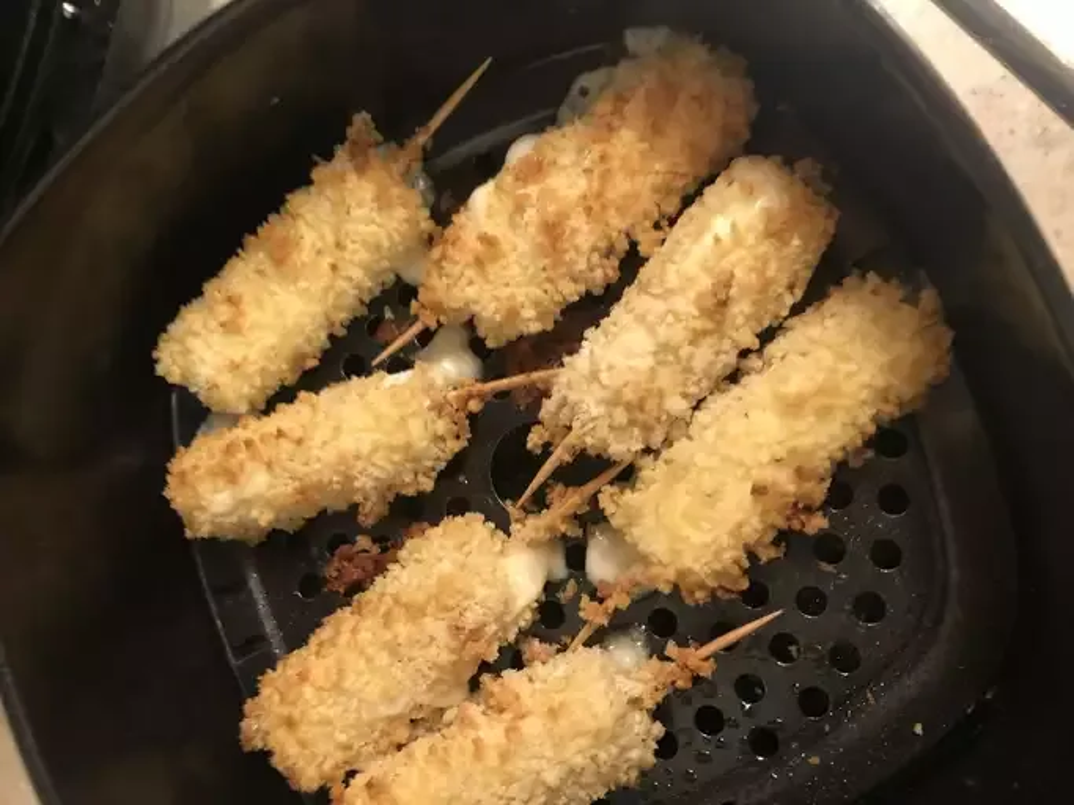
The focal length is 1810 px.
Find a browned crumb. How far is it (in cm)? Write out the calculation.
Pixel: (356, 566)
Edges: (324, 580), (397, 551)
Size in the image = sqrt((397 - 324)^2 + (580 - 551)^2) = 79 px
Real size ≈ 1.8 cm
Distance from the camera = focal length * real size / size in the image = 1810 * 1.8 / 79 = 41.2 cm
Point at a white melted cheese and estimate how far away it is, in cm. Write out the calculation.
Pixel: (452, 356)
Edges: (433, 337), (475, 379)
Size in the image = sqrt((475 - 433)^2 + (379 - 337)^2) = 59 px
Real size ≈ 1.4 cm
Distance from the camera = focal length * real size / size in the image = 1810 * 1.4 / 59 = 42.9 cm
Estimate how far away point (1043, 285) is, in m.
0.348
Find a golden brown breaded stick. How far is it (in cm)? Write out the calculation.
Pixel: (780, 436)
Edges: (645, 562), (931, 291)
Size in the image = sqrt((931 - 645)^2 + (562 - 291)^2) = 394 px
Real size ≈ 8.5 cm
Distance from the camera = focal length * real size / size in the image = 1810 * 8.5 / 394 = 39.0 cm
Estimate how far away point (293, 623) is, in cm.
43.2
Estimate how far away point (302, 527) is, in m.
0.430
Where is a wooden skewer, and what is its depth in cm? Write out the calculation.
Pixel: (505, 384)
Edges: (453, 393), (559, 370)
Size in the image = sqrt((559 - 453)^2 + (393 - 370)^2) = 108 px
Real size ≈ 2.4 cm
Distance from the camera = focal length * real size / size in the image = 1810 * 2.4 / 108 = 40.2 cm
